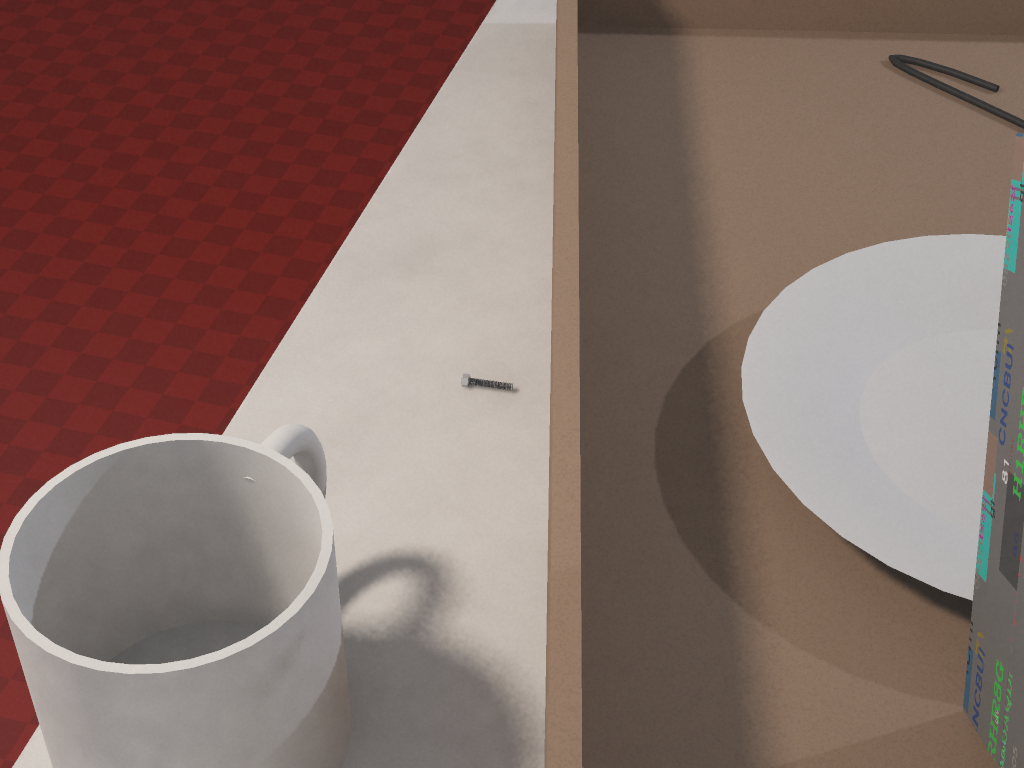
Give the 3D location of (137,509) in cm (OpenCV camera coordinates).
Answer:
(-11.4, 3.8, 47.3)

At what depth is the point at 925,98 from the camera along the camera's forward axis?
0.780 metres

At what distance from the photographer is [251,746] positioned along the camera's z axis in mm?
424

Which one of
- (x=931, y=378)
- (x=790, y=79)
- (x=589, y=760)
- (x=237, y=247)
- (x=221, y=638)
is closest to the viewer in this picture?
(x=589, y=760)

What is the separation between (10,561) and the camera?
0.424 m

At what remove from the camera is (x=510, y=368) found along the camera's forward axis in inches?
24.40

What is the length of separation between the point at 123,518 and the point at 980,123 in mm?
484

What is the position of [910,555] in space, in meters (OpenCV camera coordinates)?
(0.133, 0.057, 0.517)

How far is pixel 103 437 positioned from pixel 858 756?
49.52 inches

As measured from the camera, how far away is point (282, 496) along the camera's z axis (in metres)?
0.462

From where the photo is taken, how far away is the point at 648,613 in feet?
1.700

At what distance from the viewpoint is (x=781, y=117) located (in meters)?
0.764

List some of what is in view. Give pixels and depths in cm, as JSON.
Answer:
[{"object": "mug", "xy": [180, 591], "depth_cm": 50.1}]

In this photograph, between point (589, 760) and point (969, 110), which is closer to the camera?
point (589, 760)

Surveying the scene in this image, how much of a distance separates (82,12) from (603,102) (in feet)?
5.768

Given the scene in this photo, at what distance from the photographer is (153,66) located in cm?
221.1

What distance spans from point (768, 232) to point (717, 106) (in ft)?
0.361

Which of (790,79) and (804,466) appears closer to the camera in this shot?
(804,466)
